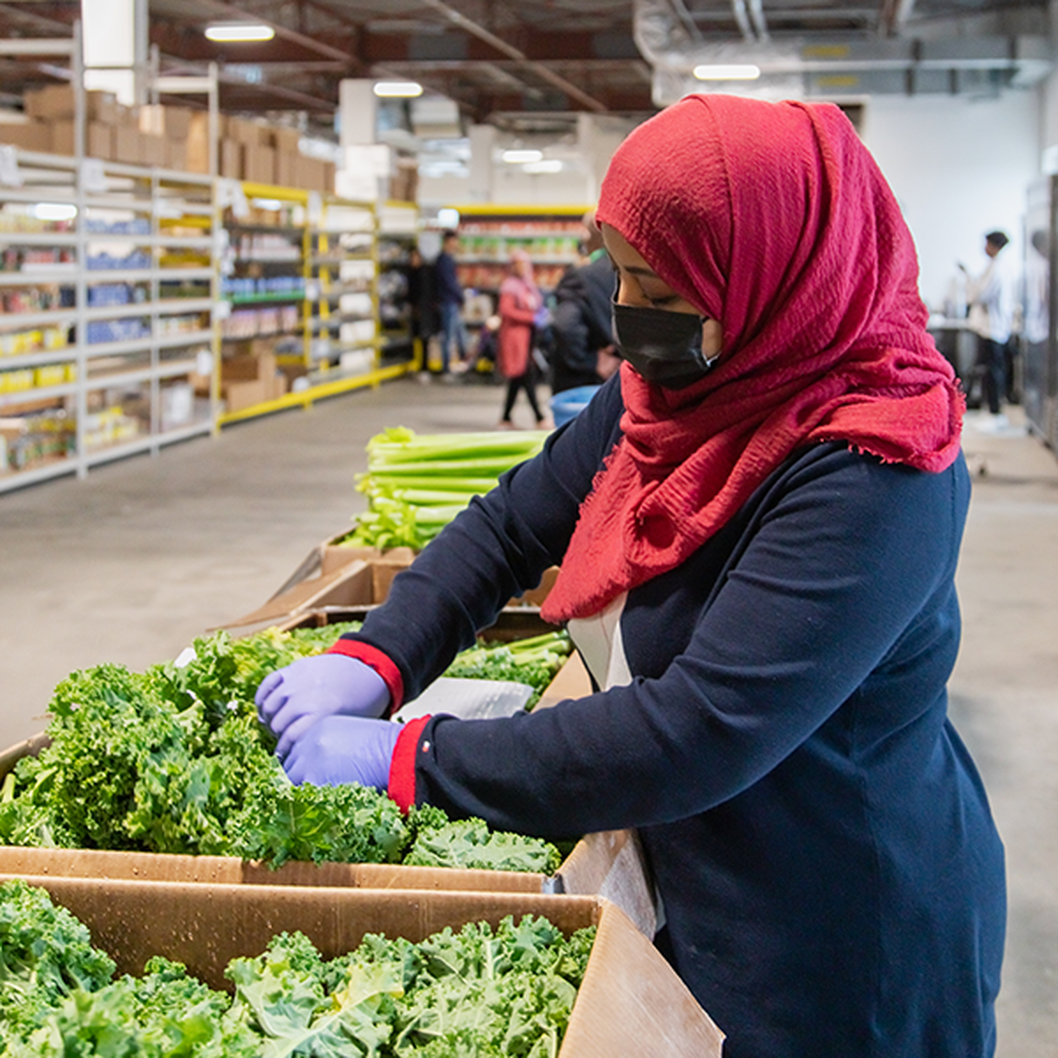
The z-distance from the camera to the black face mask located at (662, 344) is 1.96 m.
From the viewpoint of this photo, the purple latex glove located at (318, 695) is 2.10 m away.
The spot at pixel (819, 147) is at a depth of 1.91 m.
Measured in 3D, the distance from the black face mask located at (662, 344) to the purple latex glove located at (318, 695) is 0.51 m.
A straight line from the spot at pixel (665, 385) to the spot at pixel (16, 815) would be 0.79 m long.
